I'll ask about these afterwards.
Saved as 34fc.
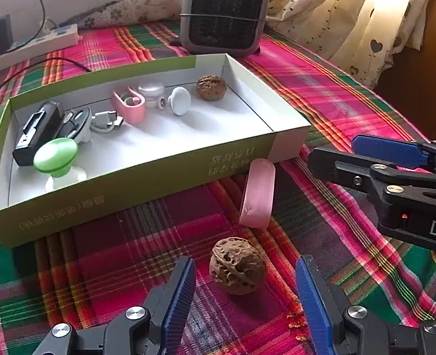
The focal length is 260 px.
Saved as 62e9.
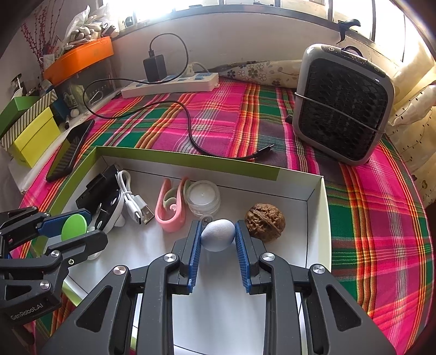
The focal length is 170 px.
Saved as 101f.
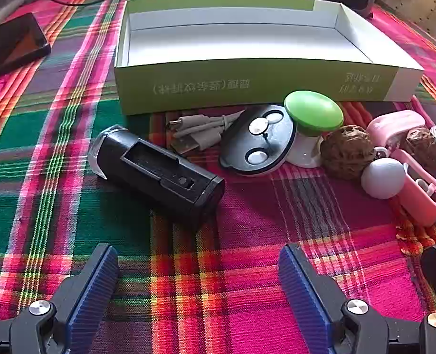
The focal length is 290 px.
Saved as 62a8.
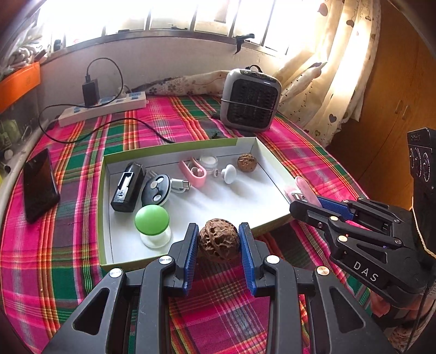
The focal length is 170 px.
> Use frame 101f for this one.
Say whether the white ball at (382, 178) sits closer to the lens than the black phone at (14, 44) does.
Yes.
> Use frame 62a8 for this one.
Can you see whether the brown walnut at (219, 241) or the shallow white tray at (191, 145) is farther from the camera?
The shallow white tray.
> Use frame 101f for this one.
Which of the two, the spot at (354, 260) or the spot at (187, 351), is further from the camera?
The spot at (354, 260).
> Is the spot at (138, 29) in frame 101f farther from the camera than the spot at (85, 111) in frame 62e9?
No.
